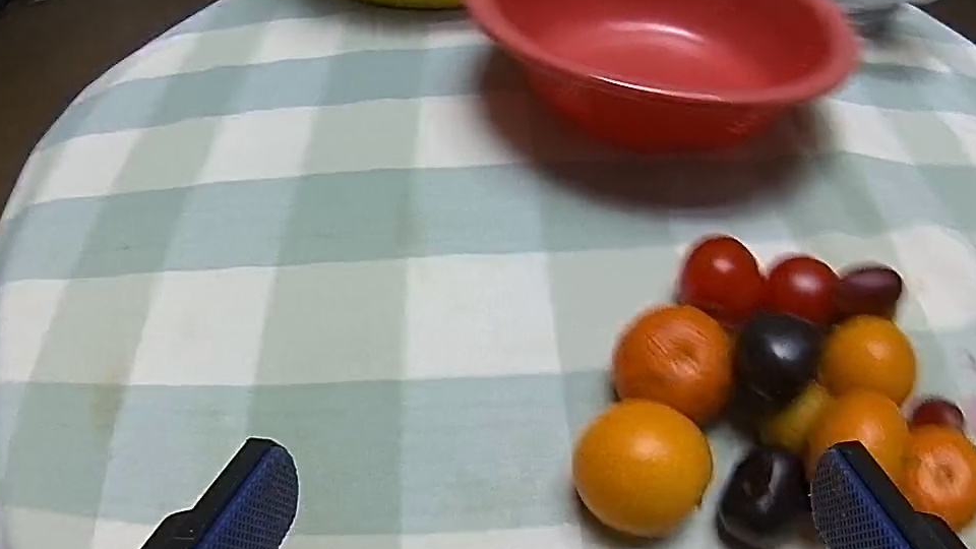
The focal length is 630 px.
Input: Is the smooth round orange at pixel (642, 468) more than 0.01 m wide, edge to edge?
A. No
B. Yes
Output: B. Yes
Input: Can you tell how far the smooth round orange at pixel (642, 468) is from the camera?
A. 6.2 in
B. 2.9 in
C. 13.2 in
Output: A. 6.2 in
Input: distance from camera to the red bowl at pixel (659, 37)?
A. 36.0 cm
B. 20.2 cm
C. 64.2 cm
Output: A. 36.0 cm
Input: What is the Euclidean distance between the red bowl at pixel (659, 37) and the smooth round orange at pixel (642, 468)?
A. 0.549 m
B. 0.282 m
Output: B. 0.282 m
